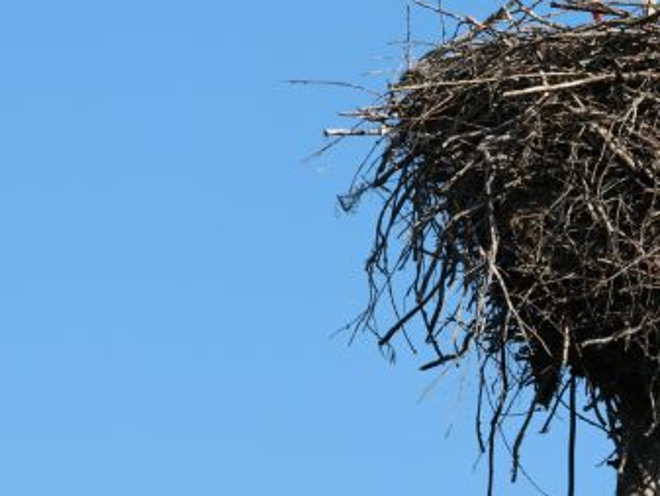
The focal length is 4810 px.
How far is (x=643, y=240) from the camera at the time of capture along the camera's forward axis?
14083 millimetres

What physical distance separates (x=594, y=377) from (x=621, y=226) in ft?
1.68

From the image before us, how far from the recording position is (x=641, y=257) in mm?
13850

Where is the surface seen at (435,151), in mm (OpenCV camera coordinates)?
(337, -306, 15349)

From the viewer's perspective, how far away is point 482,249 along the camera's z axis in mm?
14369

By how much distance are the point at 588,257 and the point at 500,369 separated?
1.40 ft

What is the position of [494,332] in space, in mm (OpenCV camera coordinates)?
(482, 247, 14072)

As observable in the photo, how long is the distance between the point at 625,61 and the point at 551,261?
48.4 inches

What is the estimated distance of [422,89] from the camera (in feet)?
51.6

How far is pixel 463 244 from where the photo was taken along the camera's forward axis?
48.0ft

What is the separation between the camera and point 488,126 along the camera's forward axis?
49.7ft

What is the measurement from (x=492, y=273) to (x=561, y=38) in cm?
168

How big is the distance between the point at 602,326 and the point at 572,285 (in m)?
0.19

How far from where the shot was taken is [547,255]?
14.2 metres

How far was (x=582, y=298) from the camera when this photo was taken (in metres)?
14.1

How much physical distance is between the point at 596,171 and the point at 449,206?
611 millimetres

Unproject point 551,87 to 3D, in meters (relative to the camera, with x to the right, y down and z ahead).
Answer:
(0.68, -0.50, 14.83)

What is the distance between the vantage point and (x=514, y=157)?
48.3 feet
